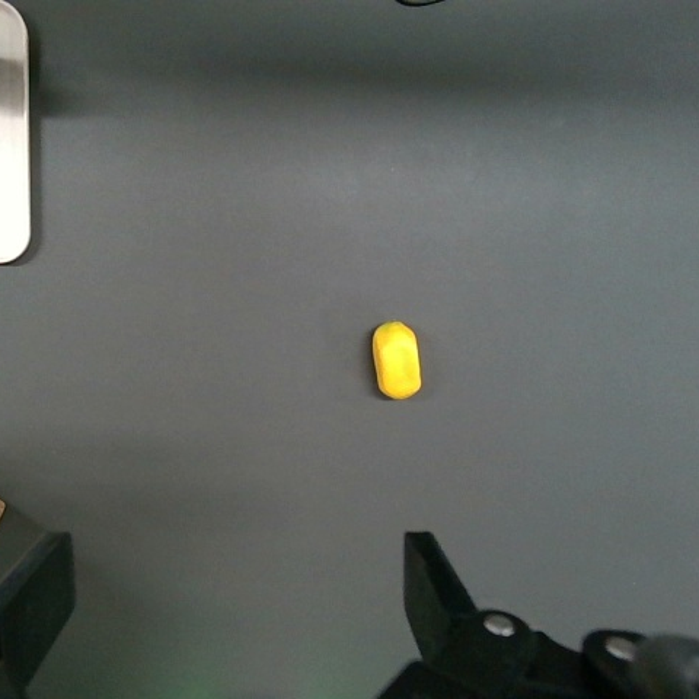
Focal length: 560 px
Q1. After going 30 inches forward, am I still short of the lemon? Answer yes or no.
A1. No

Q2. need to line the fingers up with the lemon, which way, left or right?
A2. Right

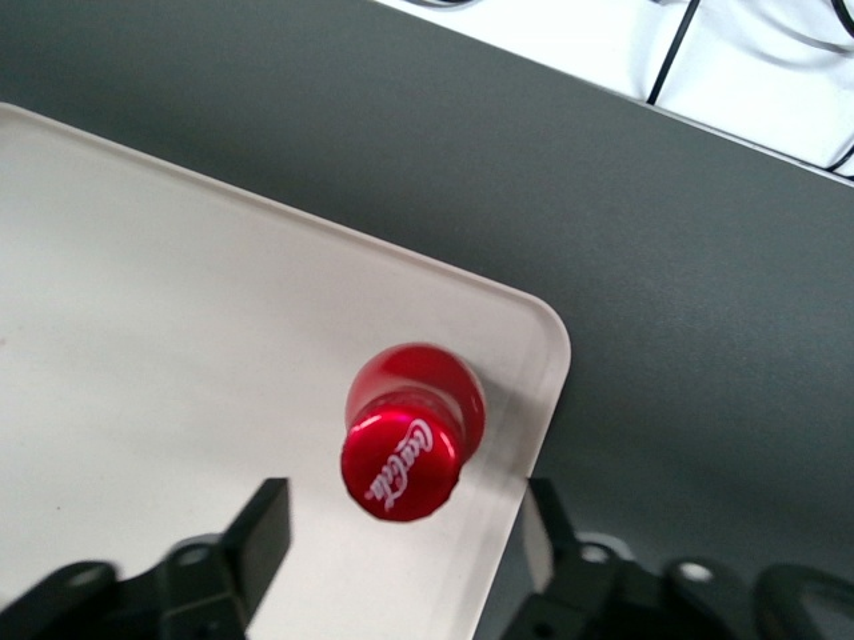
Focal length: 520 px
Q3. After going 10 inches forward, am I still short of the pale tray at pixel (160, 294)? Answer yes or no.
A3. No

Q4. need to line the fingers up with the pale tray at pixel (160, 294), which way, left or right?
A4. Left

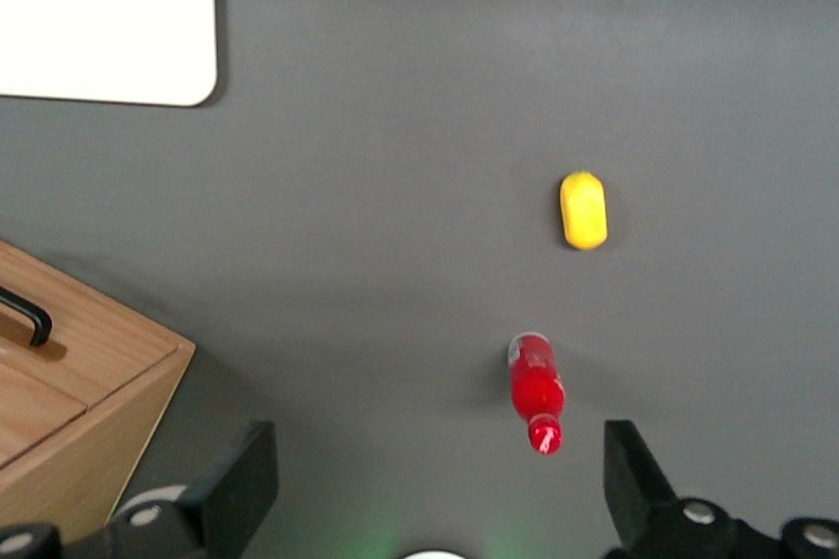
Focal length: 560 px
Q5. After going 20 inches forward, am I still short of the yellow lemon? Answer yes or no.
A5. No

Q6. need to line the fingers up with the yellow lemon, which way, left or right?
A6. Right

